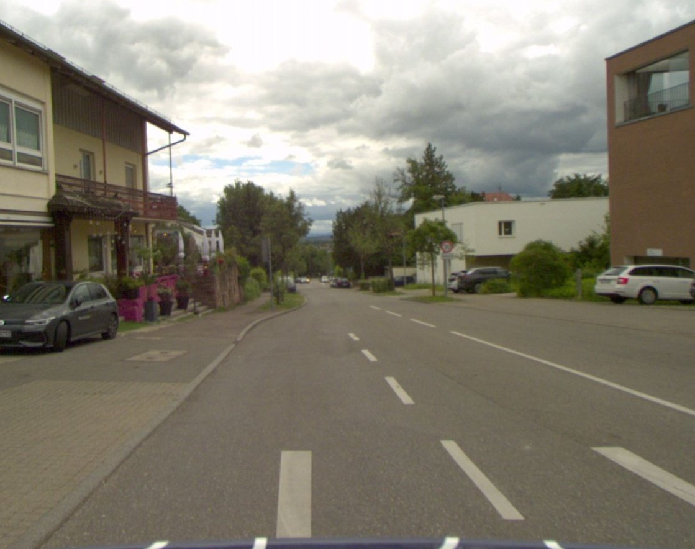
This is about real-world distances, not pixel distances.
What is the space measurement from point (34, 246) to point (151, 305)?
553 centimetres

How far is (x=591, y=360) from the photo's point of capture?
411 inches

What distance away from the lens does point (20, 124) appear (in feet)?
43.9

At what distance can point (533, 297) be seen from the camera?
29.6m

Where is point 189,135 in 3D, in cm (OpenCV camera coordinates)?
(-730, -626, 2444)

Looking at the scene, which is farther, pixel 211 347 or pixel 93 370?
pixel 211 347

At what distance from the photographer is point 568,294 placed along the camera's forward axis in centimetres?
2940

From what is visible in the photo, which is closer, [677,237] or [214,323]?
[214,323]

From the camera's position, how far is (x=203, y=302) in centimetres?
2483

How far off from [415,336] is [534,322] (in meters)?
5.93

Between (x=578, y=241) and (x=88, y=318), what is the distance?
48.5m

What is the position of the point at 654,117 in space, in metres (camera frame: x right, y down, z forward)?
(13.01, -6.93, 26.98)

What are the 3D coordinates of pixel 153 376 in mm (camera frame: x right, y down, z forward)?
(-3222, 1662, 8868)

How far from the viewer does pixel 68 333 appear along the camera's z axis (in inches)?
434

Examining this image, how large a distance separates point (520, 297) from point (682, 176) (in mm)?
8733

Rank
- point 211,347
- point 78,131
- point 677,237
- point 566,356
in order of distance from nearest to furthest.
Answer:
point 566,356
point 211,347
point 78,131
point 677,237

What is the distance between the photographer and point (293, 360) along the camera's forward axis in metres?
10.6

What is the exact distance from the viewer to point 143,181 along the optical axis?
24.0m

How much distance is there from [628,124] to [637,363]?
21668 millimetres

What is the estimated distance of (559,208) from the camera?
52666 millimetres

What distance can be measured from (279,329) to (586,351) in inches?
344

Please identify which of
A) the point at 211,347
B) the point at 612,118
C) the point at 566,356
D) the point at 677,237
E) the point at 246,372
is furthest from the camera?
the point at 612,118
